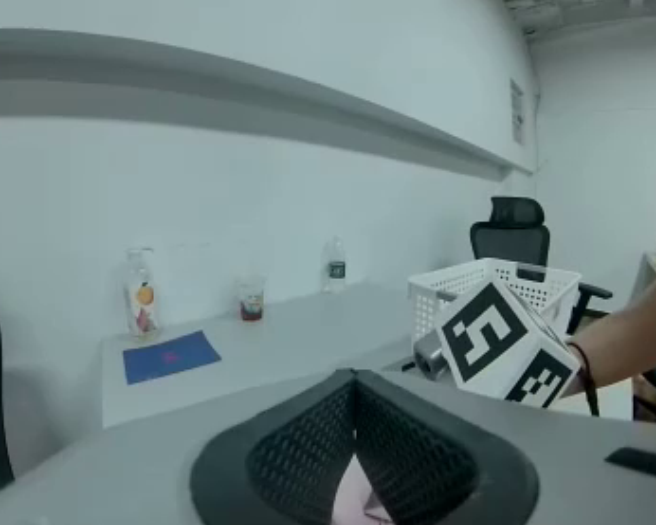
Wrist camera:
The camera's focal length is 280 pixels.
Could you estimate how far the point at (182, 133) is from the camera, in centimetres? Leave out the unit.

72.5

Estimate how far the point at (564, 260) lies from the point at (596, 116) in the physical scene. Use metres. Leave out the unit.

1.486

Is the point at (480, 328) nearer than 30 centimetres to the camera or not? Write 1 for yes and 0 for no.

1

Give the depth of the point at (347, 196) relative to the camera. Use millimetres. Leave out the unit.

1146

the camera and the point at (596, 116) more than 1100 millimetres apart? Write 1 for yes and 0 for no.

1

